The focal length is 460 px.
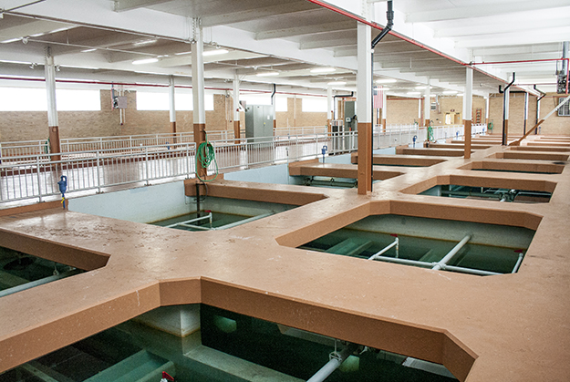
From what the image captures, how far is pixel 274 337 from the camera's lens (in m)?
6.43

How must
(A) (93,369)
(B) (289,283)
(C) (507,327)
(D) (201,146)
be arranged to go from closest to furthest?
(C) (507,327)
(B) (289,283)
(A) (93,369)
(D) (201,146)

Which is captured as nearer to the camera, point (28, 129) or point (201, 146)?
point (201, 146)

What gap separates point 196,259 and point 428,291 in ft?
8.90

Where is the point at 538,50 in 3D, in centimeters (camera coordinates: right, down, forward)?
(885, -491, 1617)

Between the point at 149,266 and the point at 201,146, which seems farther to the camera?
the point at 201,146

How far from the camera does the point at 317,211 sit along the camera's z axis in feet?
27.2

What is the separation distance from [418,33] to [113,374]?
34.6ft

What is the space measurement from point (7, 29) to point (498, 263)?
1257 centimetres

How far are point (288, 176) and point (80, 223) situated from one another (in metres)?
8.37

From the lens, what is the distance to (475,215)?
8.62 m

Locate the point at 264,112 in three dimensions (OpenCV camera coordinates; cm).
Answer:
(-97, -378, 2234)

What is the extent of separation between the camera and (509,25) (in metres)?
12.1

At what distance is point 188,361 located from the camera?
5203mm

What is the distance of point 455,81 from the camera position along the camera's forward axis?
97.7 ft

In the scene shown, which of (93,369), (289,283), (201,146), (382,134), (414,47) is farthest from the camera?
(382,134)

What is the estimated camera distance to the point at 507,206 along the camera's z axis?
8.62 m

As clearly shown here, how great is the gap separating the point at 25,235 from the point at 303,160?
1033 cm

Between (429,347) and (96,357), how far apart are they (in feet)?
14.3

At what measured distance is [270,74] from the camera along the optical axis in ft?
70.6

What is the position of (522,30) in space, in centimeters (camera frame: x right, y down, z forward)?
(648, -439, 1266)

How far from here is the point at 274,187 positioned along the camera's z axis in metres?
11.1

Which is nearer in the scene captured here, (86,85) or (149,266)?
(149,266)
